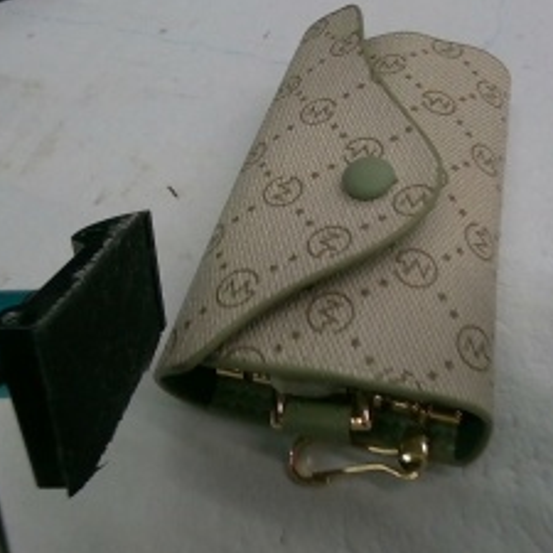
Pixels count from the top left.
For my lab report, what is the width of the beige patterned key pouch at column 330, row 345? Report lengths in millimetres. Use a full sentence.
Width-wise, the beige patterned key pouch at column 330, row 345 comes in at 57 mm.

